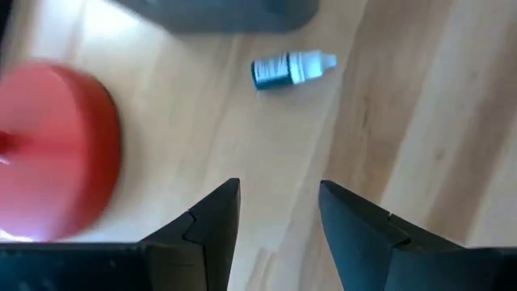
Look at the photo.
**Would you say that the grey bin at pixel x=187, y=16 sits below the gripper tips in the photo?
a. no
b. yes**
a

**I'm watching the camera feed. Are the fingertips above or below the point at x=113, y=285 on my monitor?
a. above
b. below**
a

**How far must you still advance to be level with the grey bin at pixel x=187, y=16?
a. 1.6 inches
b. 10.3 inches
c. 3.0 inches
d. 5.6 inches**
c

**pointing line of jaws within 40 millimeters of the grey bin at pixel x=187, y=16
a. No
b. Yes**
a

